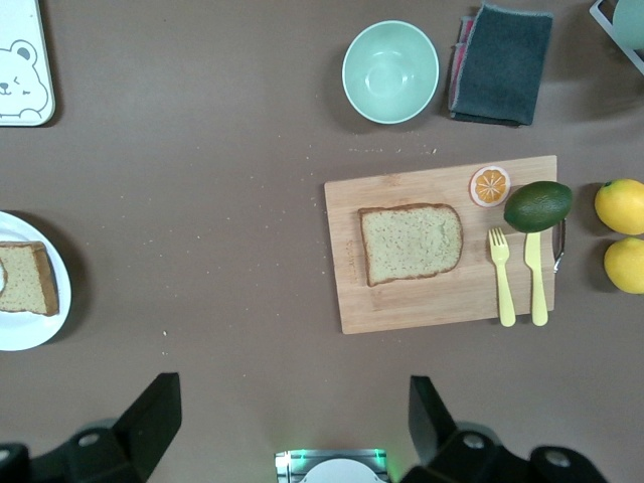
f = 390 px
The slice @ <410, 240> is positioned to the gripper's right.
The approach depth from the fingertips to the slice @ <410, 240> is about 395 mm.
